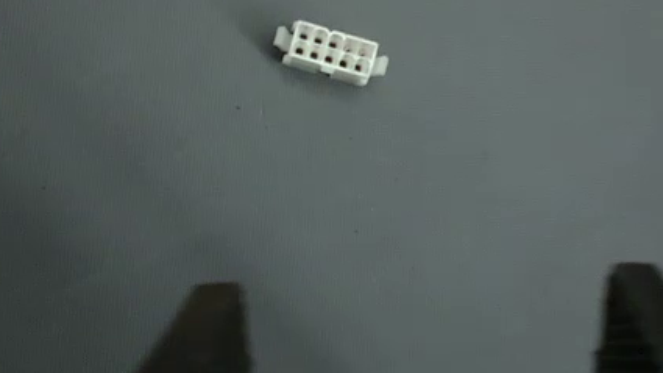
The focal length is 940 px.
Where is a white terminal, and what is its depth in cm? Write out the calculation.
Location: (315, 47)
Edges: (274, 37), (385, 68)
Apparent size = sqrt((385 - 274)^2 + (68 - 37)^2) = 115 px
True size ≈ 3.3 cm
Depth = focal length * true size / apparent size = 940 * 3.3 / 115 = 27.0 cm
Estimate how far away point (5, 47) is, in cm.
26.8
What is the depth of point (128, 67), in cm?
27.0
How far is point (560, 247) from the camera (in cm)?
27.8
